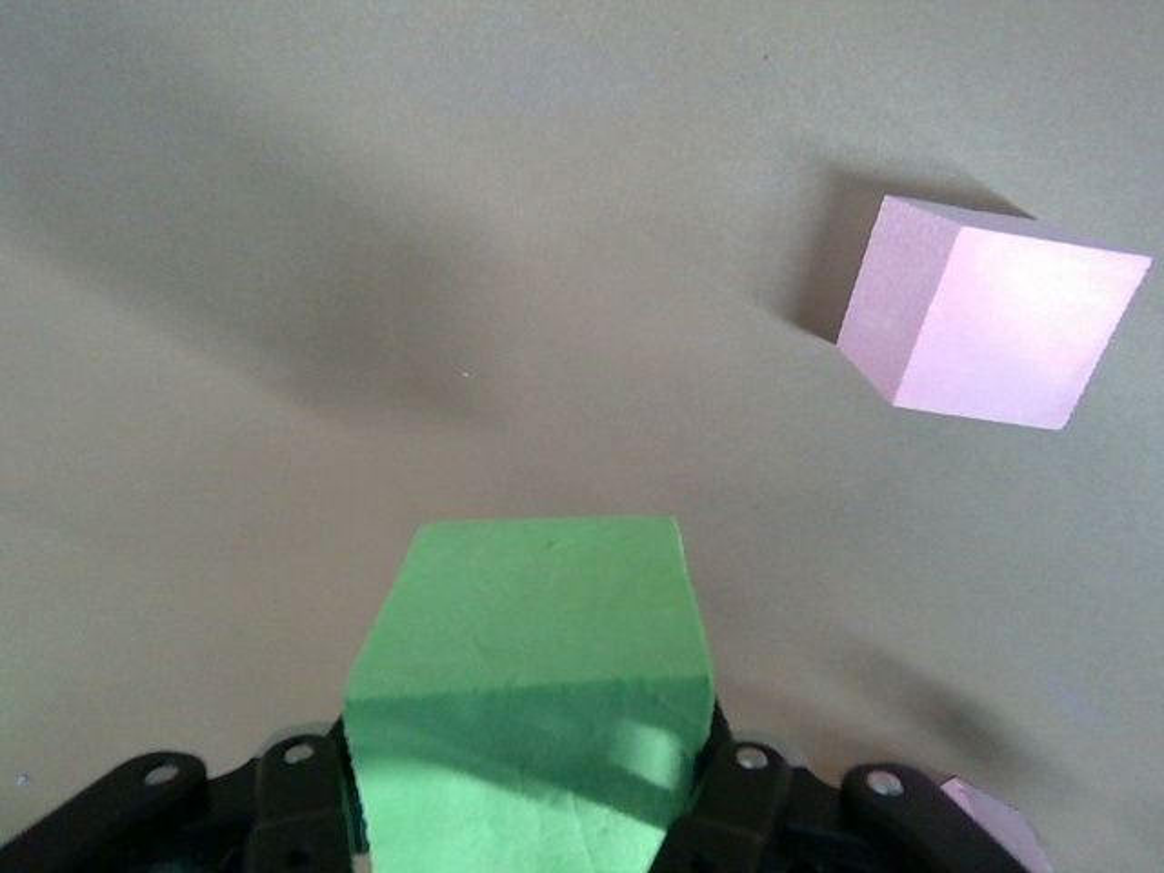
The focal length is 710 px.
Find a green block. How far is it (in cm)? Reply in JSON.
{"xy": [531, 699], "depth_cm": 11.0}
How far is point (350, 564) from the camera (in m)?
0.342
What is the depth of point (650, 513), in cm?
32.5
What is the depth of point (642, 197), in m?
0.261
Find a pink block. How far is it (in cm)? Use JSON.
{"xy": [984, 313], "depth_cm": 21.9}
